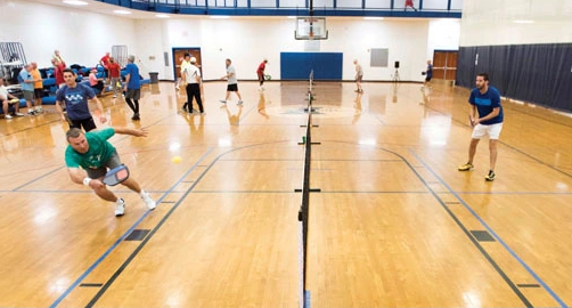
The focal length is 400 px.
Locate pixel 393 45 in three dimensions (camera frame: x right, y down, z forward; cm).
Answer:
(842, -847, 3003)

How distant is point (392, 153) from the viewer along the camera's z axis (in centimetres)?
915

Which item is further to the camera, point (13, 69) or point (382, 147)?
point (13, 69)

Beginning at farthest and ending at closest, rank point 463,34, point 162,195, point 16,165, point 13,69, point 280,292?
point 463,34 > point 13,69 > point 16,165 > point 162,195 > point 280,292

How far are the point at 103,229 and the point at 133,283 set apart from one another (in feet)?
5.30

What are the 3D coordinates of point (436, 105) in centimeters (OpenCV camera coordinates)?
(688, -220, 1739)

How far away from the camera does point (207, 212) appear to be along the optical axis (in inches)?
236

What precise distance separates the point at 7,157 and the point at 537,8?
19.8 meters

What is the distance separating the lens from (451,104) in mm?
17848

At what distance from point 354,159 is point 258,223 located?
3797 millimetres

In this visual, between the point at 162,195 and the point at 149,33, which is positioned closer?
the point at 162,195

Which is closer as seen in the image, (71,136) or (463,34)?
(71,136)

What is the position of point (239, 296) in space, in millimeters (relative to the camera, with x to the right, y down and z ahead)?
(-435, 1378, 3925)

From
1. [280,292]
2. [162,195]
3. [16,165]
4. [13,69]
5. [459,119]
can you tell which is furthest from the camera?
[13,69]

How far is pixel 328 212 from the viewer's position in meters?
5.85

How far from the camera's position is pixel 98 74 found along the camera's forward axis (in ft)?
74.2

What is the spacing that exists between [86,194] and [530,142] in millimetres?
10571

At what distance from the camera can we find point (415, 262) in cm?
438

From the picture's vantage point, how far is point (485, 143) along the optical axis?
32.8 feet

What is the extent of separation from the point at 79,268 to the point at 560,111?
1727 cm

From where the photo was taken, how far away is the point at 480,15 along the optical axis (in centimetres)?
2234

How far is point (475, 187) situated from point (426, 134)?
471cm

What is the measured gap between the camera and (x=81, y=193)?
703 cm
